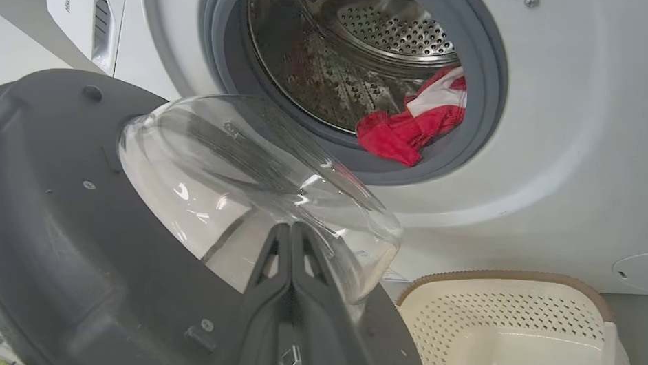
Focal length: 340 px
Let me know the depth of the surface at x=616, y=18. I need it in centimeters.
Roughly 19.5 centimeters from the viewpoint.
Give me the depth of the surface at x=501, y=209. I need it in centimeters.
Its depth is about 39.0 centimeters.
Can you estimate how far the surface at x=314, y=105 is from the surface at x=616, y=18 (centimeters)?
Just about 38.2 centimeters.
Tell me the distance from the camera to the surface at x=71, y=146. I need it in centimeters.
I'd say 18.9 centimeters.
